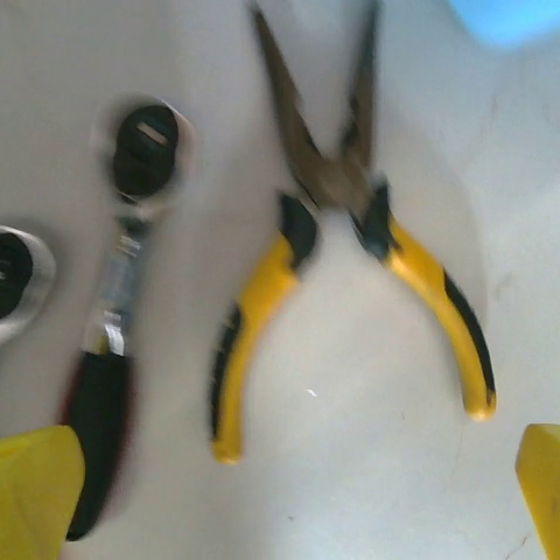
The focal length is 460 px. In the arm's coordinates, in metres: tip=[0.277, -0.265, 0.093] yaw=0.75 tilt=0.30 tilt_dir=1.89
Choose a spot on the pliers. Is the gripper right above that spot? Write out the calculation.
Pliers: pixel (330, 181)
Where the gripper would land: (271, 339)
Error right in the image ≈ 0.020 m
Error up in the image ≈ 0.057 m
Image right, in the arm's axes = (cos(yaw), sin(yaw)) = (cos(0.75), sin(0.75)) = (0.732, 0.682)
Image up, in the arm's axes = (-sin(yaw), cos(yaw)) = (-0.682, 0.732)
Move = error right × image right + error up × image up = 0.020 × (0.732, 0.682) + 0.057 × (-0.682, 0.732) = (-0.024, 0.055) m
New position = tip + move = (0.277, -0.265) + (-0.024, 0.055) = (0.253, -0.210) m
Length of the move = √((-0.024)² + 0.055²) = 0.060 m
Lined up (within 0.02 m)? 0.060 ≥ 0.02, so no
